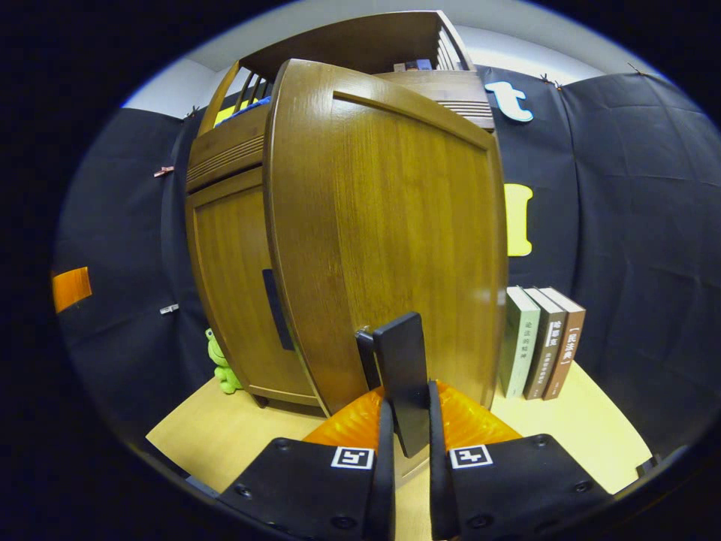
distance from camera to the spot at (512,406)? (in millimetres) 409 mm.
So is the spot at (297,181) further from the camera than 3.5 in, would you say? Yes.
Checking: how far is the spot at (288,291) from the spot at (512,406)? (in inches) 23.9 in.
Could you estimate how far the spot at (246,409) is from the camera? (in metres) 0.544 m.
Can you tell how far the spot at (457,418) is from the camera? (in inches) 3.4 in.
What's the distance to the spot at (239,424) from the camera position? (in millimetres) 473 mm.
